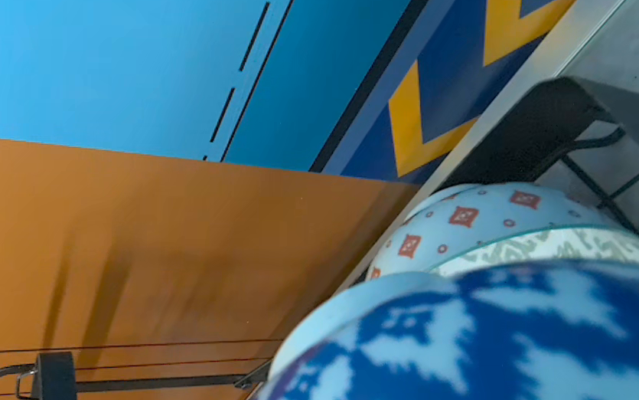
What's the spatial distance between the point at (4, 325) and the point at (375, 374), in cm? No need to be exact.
~37 centimeters
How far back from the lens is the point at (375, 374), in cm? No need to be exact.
~7 centimeters
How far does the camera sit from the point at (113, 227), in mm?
~314 millimeters
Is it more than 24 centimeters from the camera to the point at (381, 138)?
Yes
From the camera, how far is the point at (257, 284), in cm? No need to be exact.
~42 centimeters
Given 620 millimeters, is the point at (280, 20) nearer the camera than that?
Yes
